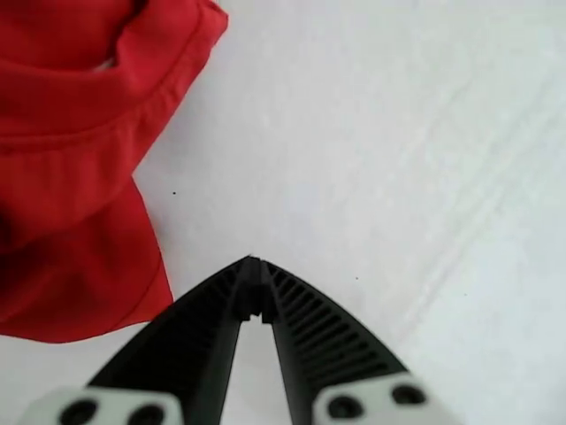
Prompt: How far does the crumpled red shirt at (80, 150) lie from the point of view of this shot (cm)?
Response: 9.7

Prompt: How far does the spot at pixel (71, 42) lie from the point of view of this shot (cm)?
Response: 8.5

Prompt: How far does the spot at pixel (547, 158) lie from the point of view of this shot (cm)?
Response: 15.2

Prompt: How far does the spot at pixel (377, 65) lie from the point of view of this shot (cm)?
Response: 13.5

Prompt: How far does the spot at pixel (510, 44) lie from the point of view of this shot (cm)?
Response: 13.4

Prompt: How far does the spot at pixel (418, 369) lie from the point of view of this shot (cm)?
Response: 20.2

